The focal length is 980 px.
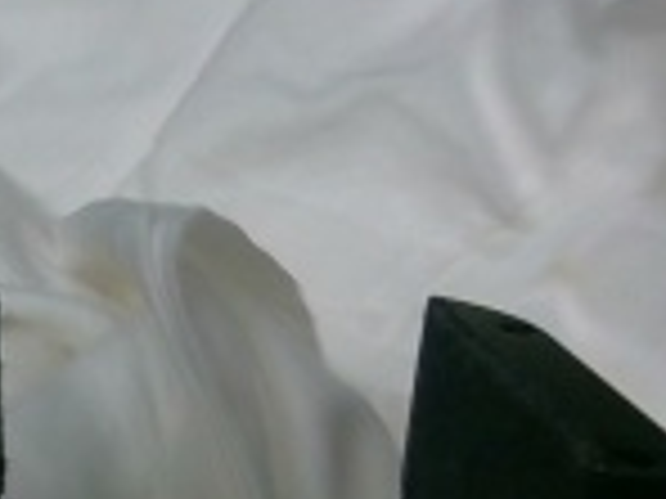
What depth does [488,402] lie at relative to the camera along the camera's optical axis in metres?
0.093

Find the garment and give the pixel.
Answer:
(195,312)

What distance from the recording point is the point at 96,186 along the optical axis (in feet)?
0.891

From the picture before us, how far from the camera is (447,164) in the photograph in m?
0.276

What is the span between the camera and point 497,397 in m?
0.091

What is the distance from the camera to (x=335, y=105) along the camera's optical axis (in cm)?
28.5

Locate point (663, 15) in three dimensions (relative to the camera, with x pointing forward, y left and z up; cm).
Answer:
(30.6, -8.9, 6.4)

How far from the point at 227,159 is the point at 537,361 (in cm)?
19.0

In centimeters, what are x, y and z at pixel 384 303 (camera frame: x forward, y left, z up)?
(24.8, -1.1, -1.3)

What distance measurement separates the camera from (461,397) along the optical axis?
9.7cm

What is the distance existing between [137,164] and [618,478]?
21.8 cm

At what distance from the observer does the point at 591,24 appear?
0.988 feet

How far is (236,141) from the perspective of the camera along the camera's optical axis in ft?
0.911
